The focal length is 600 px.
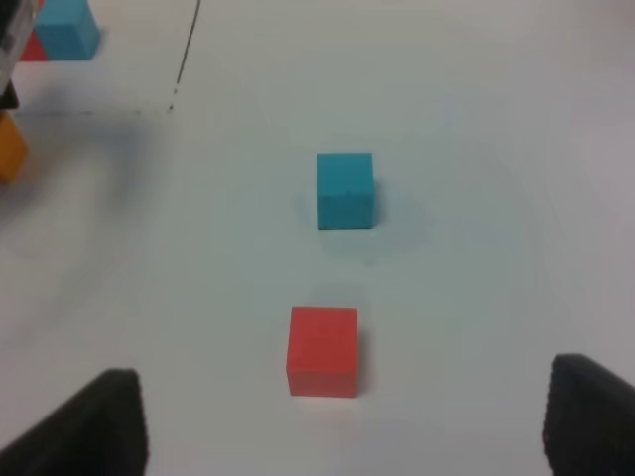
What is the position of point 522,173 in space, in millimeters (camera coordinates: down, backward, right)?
(-51, -447, 154)

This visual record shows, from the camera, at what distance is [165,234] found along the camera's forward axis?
1.374ft

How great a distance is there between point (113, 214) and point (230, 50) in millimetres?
208

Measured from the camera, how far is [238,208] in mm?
432

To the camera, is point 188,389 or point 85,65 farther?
point 85,65

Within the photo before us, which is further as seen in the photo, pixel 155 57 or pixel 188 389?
pixel 155 57

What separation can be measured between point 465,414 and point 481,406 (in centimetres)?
1.1

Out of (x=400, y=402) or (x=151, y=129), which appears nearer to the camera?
(x=400, y=402)

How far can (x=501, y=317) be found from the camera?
37.1 centimetres

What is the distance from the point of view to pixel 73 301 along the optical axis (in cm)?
38.7

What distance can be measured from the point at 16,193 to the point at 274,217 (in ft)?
0.635

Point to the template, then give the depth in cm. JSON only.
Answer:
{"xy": [63, 28], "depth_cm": 51.5}

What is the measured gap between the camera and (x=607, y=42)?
0.544 metres

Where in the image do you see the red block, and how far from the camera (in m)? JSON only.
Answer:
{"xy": [322, 349], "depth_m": 0.325}

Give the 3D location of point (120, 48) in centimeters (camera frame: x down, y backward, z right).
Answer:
(-17.9, -55.6, -18.0)

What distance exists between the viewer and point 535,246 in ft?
1.327

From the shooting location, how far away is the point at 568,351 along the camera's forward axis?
355mm

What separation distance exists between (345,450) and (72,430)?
25.5 cm

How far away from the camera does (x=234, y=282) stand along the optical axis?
1.289ft
